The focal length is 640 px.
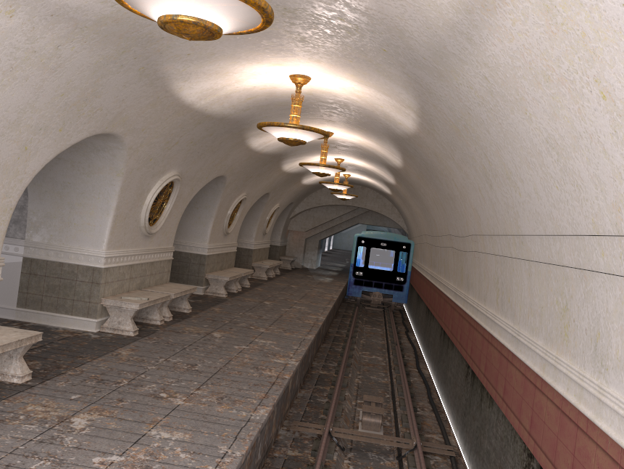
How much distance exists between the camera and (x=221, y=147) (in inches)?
482

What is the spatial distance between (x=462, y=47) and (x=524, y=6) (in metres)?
1.33

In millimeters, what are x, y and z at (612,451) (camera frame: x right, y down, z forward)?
(1819, 1315, 3927)

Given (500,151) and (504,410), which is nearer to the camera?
(500,151)

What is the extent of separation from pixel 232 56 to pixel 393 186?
40.9ft

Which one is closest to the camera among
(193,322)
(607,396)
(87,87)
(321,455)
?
(607,396)

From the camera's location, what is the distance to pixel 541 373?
218 inches

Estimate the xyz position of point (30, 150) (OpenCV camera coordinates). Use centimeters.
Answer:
(-300, -89, 681)

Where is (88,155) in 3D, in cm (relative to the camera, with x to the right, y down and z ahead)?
(-319, -112, 915)

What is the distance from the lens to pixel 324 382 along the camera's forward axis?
41.9 ft

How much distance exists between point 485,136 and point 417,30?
1342mm

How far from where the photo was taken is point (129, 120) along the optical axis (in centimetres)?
825

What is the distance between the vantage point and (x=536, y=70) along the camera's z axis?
3.85 metres

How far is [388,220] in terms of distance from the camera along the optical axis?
30.2 meters

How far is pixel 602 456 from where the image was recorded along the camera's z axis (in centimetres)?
406

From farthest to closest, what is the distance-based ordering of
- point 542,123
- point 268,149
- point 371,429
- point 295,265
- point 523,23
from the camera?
point 295,265 > point 268,149 > point 371,429 > point 542,123 > point 523,23

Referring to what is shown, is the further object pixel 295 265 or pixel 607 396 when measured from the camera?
pixel 295 265

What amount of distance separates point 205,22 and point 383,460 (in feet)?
23.4

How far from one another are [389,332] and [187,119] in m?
12.5

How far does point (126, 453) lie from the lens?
5.21 meters

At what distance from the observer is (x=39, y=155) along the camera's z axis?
276 inches

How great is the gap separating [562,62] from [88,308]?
8.14 m

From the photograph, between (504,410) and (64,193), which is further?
(64,193)
